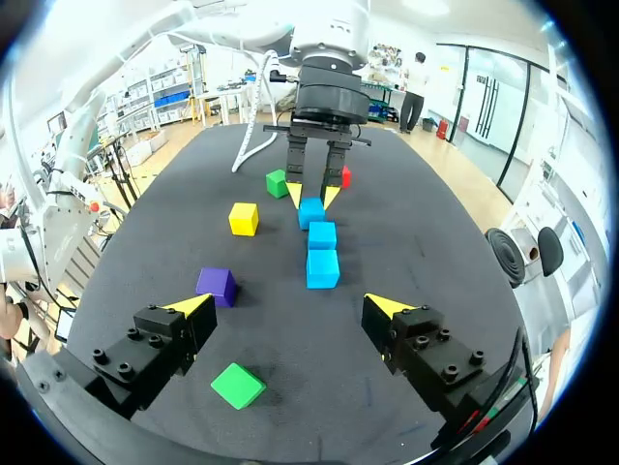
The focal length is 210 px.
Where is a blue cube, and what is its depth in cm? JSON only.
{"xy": [323, 237], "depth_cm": 22.6}
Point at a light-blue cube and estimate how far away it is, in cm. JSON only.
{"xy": [323, 266], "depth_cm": 19.7}
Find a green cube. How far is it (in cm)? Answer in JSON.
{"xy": [276, 179], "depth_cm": 30.9}
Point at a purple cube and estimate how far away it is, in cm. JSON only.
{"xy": [216, 281], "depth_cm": 18.0}
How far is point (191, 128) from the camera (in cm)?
305.4
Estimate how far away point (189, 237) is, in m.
0.26
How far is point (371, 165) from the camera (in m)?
0.42
